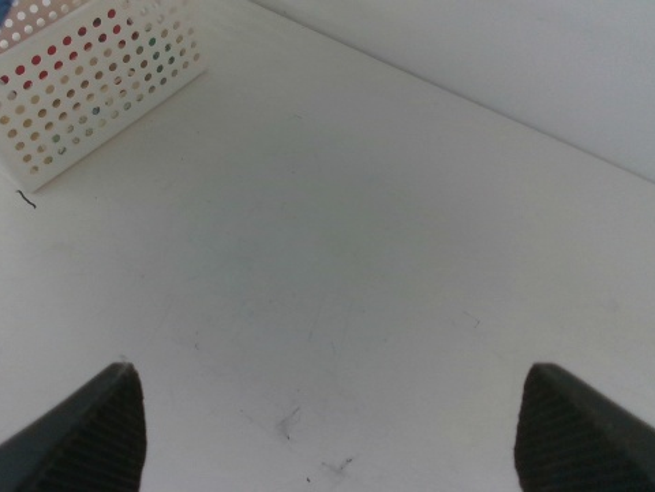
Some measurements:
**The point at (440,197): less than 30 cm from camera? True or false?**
False

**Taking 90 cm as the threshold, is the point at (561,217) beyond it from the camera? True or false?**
False

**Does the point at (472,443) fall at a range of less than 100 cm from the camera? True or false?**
True

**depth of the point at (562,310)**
50.5 cm

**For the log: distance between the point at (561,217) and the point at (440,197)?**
10.5 cm

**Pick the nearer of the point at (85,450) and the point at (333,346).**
The point at (85,450)

